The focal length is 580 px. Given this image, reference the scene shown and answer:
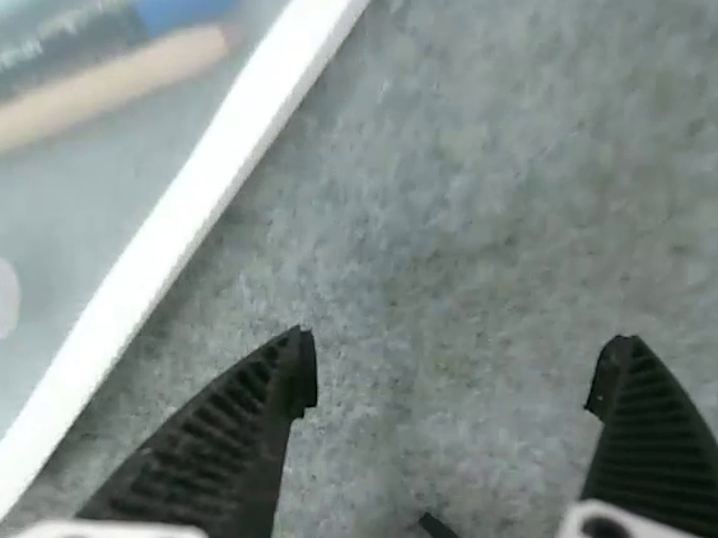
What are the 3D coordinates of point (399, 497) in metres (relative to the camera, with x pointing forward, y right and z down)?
(0.163, 0.011, 0.064)

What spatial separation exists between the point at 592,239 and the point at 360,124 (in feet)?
0.239

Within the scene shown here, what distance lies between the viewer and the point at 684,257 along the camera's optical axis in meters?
0.165

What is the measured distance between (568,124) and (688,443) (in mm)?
99

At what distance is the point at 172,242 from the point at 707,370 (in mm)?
155

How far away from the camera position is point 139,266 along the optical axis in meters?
0.154

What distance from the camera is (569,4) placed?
16.0 centimetres

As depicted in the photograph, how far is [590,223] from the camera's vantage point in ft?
0.535

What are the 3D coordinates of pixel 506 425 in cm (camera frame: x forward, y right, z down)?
(16.4, 4.2, 4.4)

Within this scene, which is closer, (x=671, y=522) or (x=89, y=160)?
(x=671, y=522)

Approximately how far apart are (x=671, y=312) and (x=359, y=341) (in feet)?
0.295

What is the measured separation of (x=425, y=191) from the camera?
15.9cm

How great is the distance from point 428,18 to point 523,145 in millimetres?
43

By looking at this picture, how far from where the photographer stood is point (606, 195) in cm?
16.3

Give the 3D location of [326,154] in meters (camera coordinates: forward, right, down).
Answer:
(0.157, -0.009, -0.031)

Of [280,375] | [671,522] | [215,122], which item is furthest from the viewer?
[215,122]

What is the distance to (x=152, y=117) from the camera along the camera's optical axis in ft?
0.503

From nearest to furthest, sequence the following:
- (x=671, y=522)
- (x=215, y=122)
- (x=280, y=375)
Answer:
(x=671, y=522)
(x=280, y=375)
(x=215, y=122)

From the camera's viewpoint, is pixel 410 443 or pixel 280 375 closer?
pixel 280 375

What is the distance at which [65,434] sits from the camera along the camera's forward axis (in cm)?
15.6

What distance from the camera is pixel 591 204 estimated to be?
163 mm

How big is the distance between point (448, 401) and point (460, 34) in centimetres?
10.2
